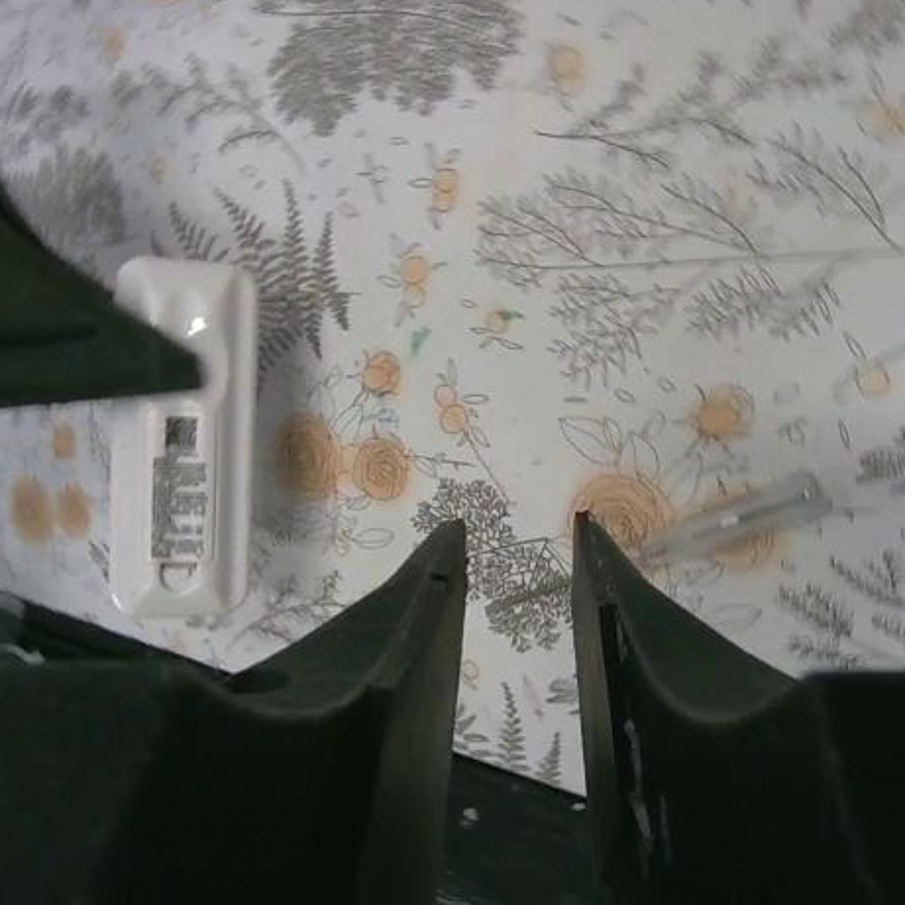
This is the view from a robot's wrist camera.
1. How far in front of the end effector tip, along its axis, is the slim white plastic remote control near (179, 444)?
Estimated 95 mm.
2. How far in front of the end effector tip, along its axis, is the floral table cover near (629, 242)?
Estimated 141 mm.
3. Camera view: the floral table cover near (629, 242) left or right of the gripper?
My answer: right.
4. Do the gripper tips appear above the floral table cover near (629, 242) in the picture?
No.
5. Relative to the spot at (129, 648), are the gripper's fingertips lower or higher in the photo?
In the photo, the gripper's fingertips appear higher than the spot at (129, 648).
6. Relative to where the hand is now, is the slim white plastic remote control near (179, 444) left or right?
Left.
